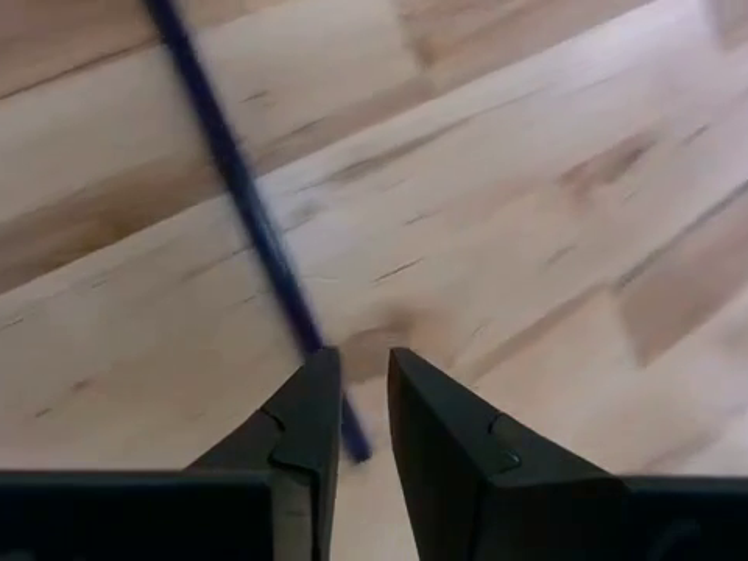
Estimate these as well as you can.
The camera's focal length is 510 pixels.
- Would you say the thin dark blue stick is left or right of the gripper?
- Left, I think.
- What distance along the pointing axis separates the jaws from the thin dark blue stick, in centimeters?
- I'd say 5.4 centimetres.
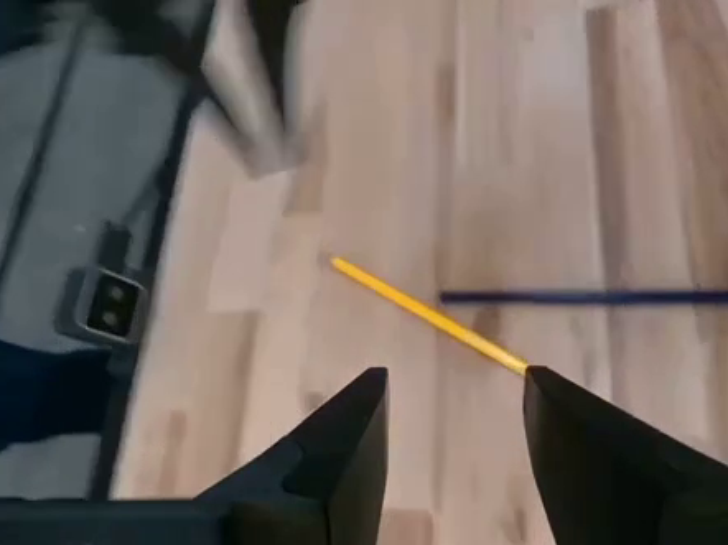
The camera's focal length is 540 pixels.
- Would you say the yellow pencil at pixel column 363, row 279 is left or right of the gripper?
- Left, I think.
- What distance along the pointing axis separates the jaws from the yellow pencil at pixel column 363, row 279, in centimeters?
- I'd say 23.0 centimetres.
